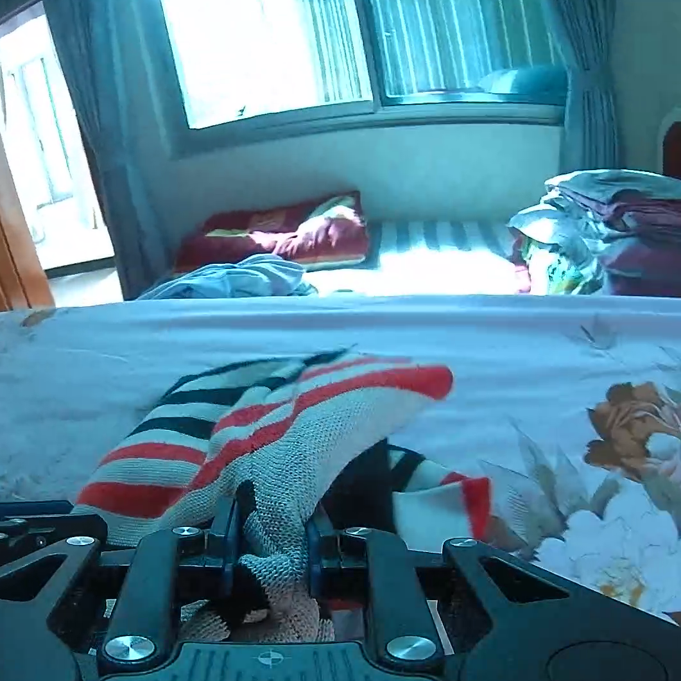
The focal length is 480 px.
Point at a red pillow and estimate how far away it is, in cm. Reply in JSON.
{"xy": [316, 233], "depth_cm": 142.4}
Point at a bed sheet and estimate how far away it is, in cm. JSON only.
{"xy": [626, 430], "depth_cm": 29.0}
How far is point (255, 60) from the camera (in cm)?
165.6
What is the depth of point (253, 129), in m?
1.748
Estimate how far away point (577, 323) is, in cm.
40.9
